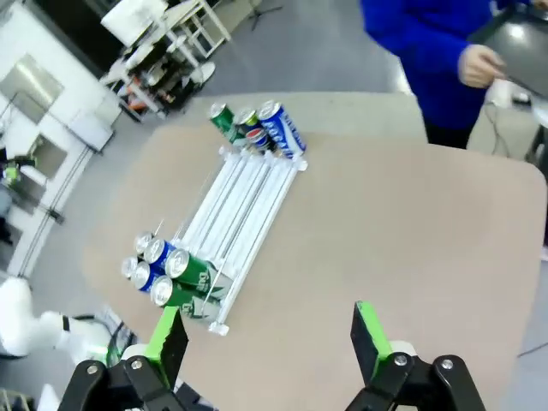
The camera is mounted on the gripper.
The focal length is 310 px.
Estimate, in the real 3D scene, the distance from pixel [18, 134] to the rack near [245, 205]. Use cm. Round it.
Roughly 404 cm.
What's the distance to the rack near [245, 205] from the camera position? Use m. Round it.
Roughly 0.67 m.
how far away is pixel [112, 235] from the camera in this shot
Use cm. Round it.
Roughly 90 cm.
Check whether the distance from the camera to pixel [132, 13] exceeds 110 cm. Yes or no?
Yes.
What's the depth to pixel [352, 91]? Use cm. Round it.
Roughly 200 cm.
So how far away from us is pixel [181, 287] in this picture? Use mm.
Roughly 490 mm.
